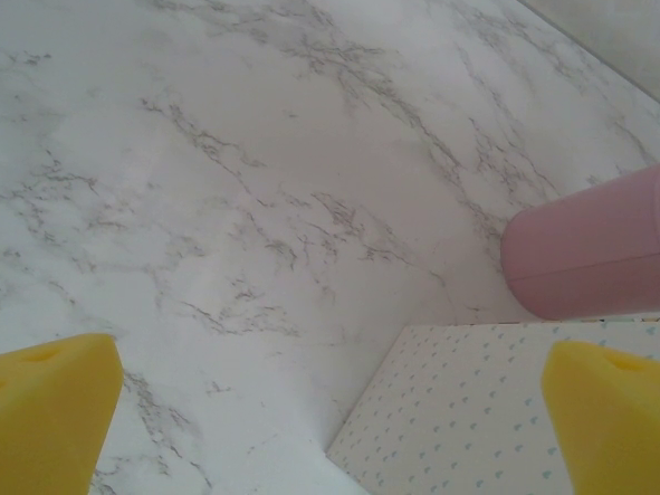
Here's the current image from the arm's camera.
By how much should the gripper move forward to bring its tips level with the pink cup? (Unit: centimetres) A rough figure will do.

About 19 cm, forward only.

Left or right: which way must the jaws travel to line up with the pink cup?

It's right for the pink cup.

